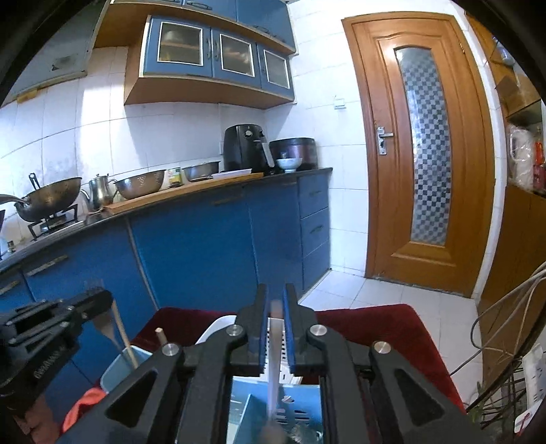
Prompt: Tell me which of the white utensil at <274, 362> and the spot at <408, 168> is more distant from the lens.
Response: The spot at <408, 168>.

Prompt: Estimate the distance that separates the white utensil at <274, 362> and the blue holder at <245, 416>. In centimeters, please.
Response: 7.0 cm.

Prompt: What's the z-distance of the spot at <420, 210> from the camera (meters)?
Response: 1.071 m.

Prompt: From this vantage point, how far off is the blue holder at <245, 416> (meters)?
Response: 0.116 m.

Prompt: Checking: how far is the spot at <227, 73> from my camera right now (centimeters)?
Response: 83.7 cm.

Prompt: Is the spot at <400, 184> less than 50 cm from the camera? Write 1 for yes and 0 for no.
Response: 0

